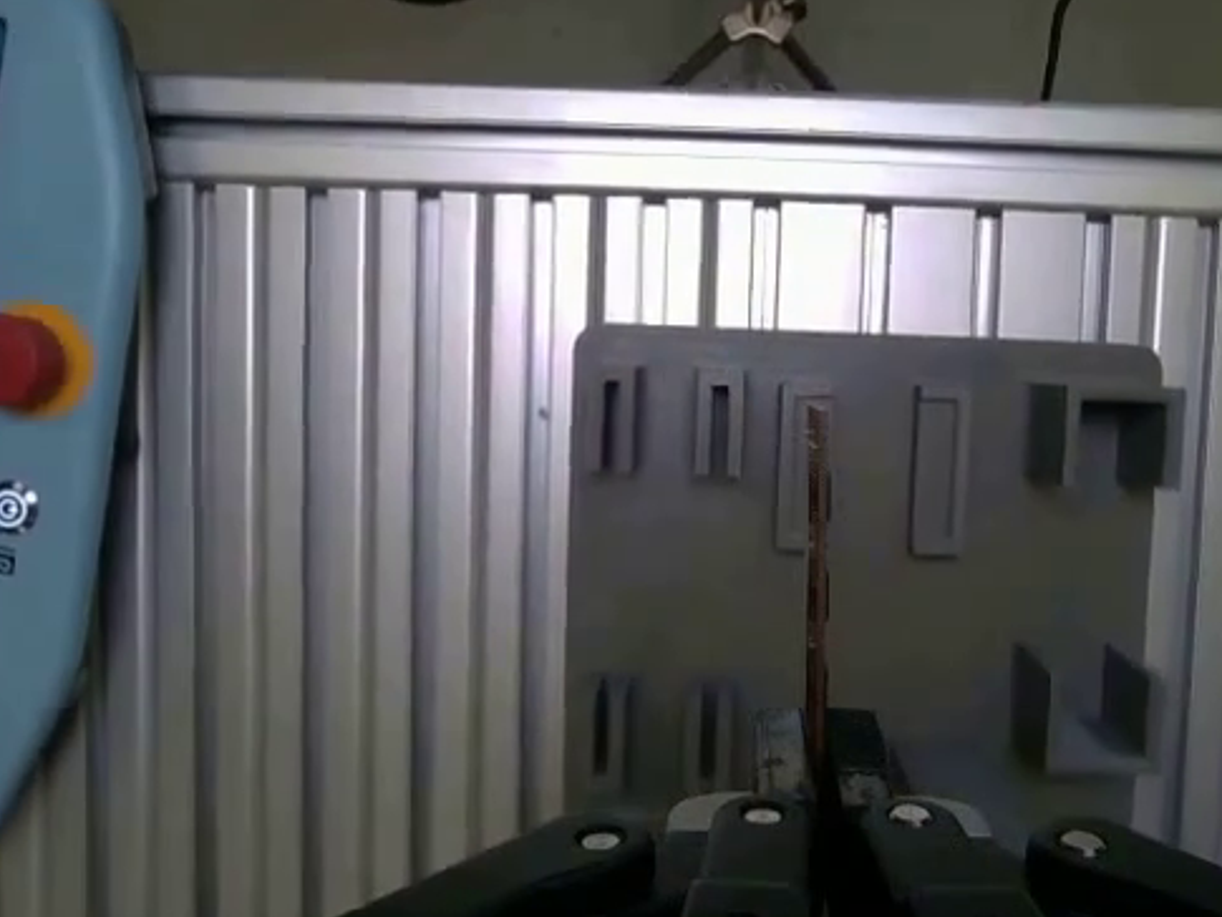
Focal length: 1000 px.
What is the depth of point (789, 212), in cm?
35.1
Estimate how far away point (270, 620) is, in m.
0.356
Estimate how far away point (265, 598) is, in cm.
35.6
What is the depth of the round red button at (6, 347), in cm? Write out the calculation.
Physical span ≈ 2.9 cm
Endpoints: (6, 313), (6, 409)
Span in the image = 409 - 313 = 96 px
Distance = focal length × physical span / span in the image = 1000 × 2.9 / 96 = 30.2 cm
